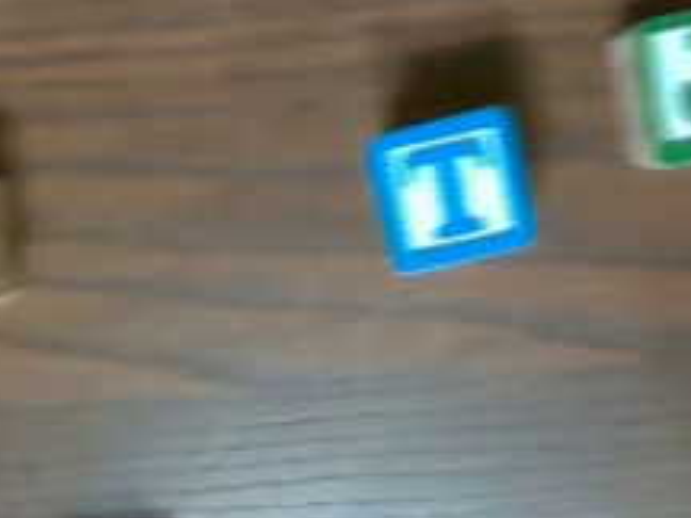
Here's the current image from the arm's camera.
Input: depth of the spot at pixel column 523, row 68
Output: 0.247 m
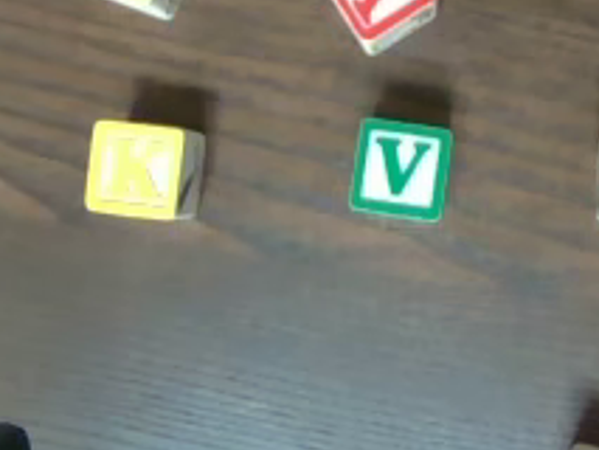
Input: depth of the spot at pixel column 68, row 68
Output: 0.339 m
